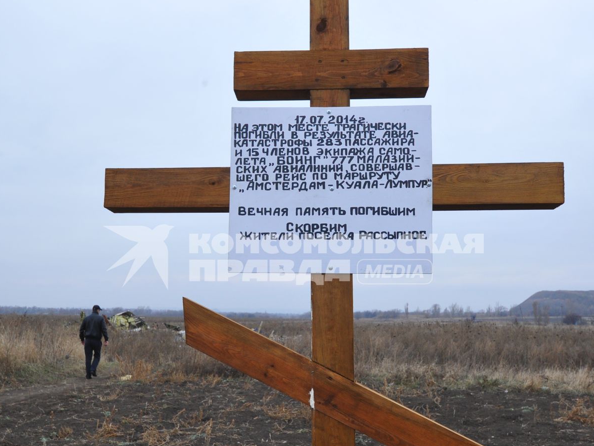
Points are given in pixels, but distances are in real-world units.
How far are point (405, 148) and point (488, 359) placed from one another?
1290cm

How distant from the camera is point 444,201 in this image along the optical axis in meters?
2.72

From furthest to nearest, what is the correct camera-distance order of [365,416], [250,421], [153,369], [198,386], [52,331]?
[52,331] → [153,369] → [198,386] → [250,421] → [365,416]

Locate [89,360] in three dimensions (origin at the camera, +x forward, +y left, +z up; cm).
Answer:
(1241, 462, -304)

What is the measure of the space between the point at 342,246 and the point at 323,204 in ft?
0.72

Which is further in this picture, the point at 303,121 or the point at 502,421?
the point at 502,421

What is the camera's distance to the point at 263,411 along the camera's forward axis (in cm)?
791

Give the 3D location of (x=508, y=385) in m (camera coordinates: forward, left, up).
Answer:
(10.06, -3.79, -2.92)

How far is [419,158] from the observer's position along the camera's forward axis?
271 cm

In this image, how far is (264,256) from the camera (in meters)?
2.63

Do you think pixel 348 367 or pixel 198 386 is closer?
pixel 348 367

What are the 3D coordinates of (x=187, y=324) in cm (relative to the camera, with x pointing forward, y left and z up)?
(257, 50, -46)

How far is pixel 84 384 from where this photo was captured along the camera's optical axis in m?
11.1

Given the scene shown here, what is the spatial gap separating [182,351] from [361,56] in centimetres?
1295

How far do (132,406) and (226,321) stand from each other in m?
6.34

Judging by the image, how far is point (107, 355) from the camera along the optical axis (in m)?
16.7

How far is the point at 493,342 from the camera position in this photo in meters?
15.3

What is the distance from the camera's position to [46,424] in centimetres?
687

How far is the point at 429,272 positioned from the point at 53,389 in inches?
381

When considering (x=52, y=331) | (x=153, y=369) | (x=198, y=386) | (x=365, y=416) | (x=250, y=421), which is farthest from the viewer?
(x=52, y=331)

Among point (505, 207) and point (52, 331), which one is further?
point (52, 331)

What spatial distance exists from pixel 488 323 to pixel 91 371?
20031 millimetres

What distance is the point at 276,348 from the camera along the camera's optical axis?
253 cm
